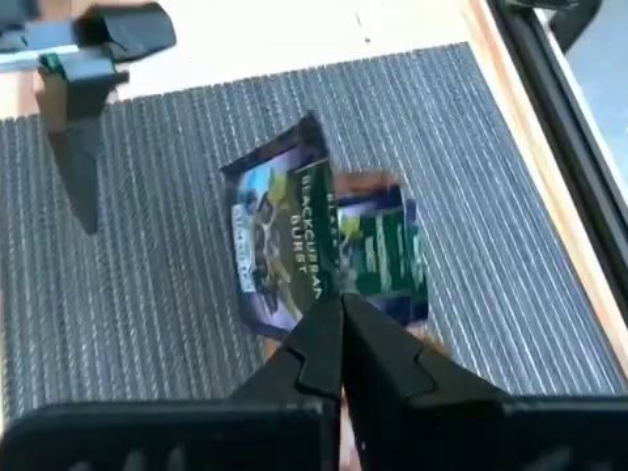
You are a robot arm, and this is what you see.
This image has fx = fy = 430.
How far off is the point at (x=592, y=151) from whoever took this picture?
30.2cm
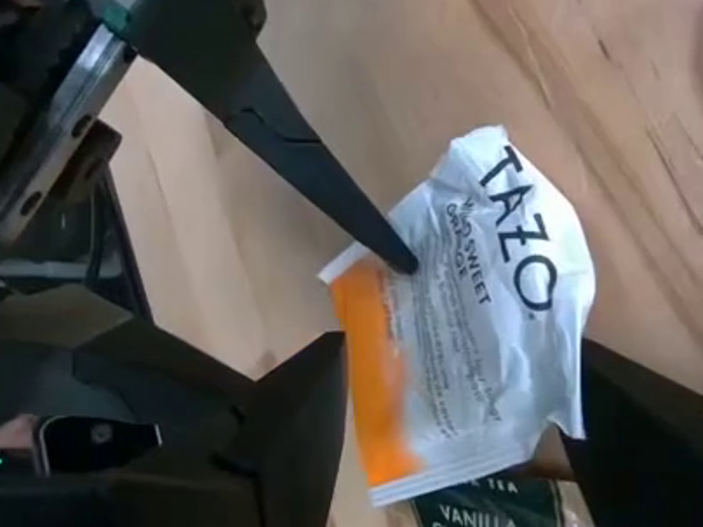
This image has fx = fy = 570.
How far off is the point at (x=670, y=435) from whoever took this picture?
6.4cm
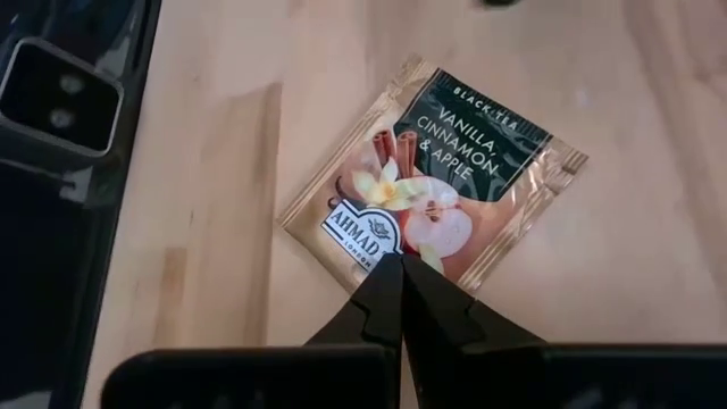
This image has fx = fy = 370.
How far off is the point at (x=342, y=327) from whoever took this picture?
6.4cm
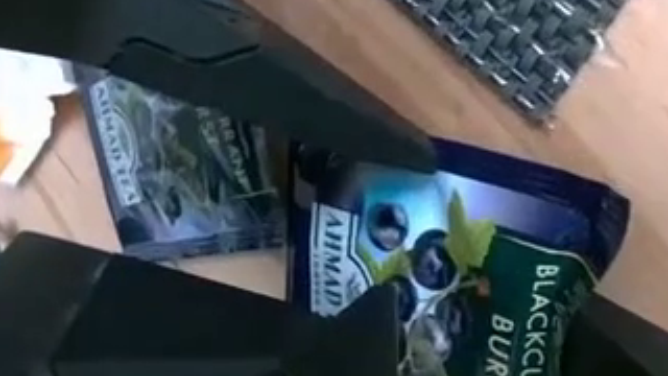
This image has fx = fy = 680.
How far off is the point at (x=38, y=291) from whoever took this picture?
13.1cm
